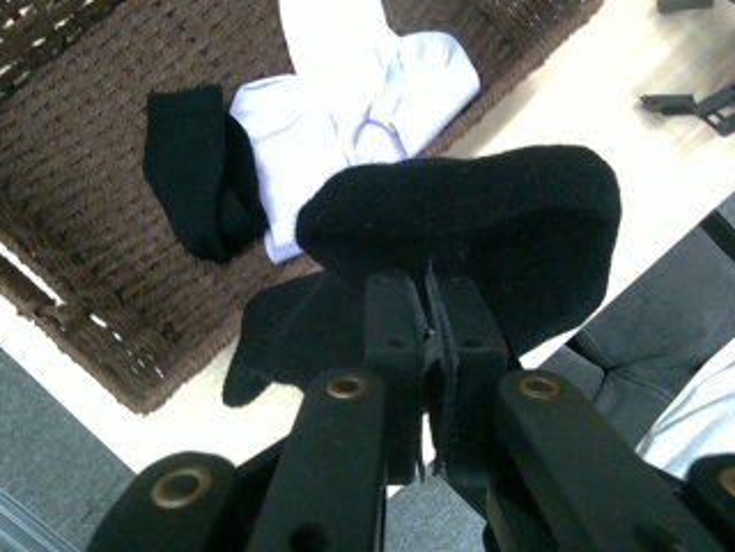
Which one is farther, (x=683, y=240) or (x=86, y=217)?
(x=683, y=240)

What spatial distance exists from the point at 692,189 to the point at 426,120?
264 mm

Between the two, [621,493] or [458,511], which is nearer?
[621,493]

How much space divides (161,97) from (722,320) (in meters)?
0.598

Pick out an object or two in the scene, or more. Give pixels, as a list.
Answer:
- black sock (478, 217)

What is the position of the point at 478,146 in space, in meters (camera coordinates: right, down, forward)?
(0.095, -0.110, 0.423)

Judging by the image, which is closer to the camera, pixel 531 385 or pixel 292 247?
pixel 531 385

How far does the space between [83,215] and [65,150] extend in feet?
0.167

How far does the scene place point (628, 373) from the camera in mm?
577

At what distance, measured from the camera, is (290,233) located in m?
0.390

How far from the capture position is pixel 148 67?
0.385m

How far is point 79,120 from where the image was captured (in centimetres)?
38.4

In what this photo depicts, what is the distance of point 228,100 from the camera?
39.5 cm

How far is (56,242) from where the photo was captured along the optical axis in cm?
38.4

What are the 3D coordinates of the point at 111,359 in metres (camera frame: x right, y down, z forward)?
(-0.162, 0.053, 0.315)

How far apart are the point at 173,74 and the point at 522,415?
1.330 ft

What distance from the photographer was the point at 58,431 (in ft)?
3.502

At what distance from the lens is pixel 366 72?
387 millimetres
